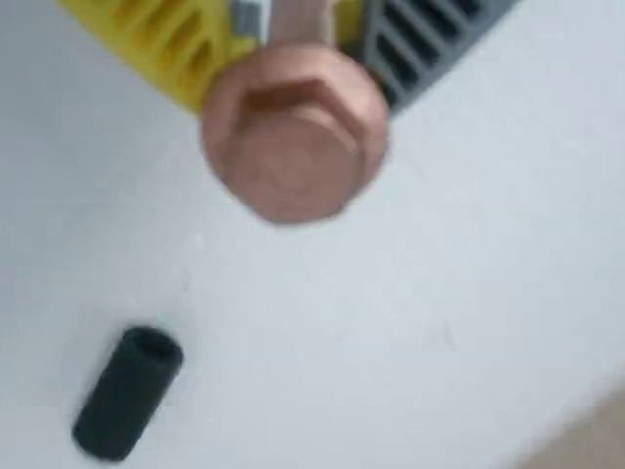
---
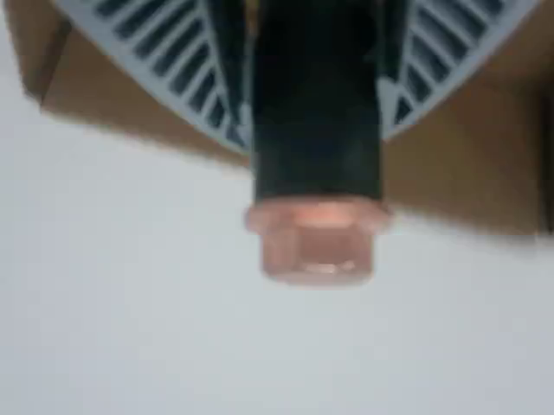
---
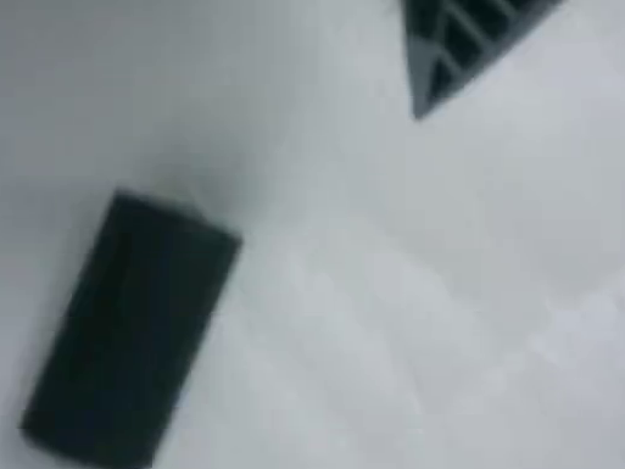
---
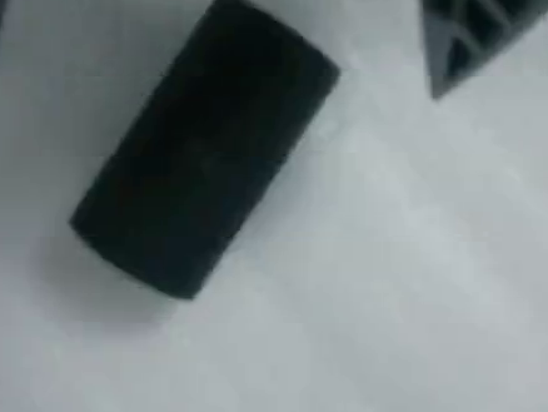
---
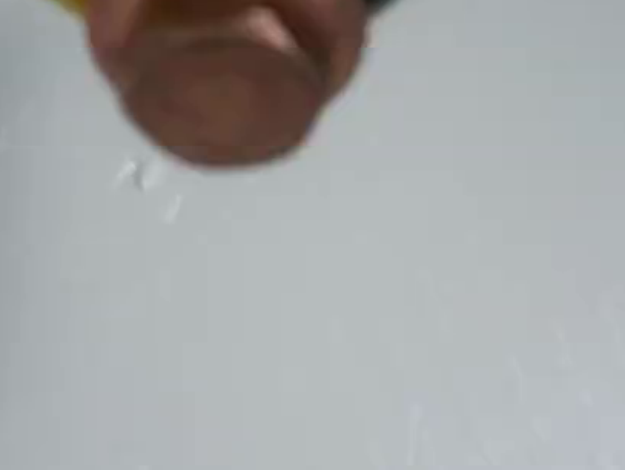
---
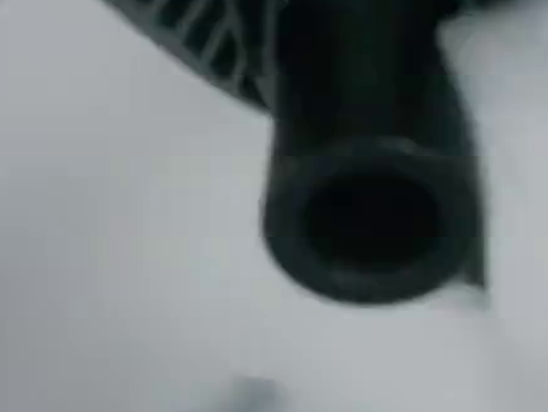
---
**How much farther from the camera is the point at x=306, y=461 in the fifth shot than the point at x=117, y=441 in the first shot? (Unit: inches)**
2.0 inches

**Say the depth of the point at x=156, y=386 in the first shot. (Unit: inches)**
around 8.2 inches

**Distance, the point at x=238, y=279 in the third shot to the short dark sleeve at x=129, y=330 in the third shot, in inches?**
around 1.5 inches

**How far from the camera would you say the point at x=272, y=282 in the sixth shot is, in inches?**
around 10.1 inches

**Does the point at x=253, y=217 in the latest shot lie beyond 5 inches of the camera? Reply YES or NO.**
YES

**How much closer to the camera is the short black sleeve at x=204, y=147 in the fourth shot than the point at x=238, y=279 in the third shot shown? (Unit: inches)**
1.5 inches

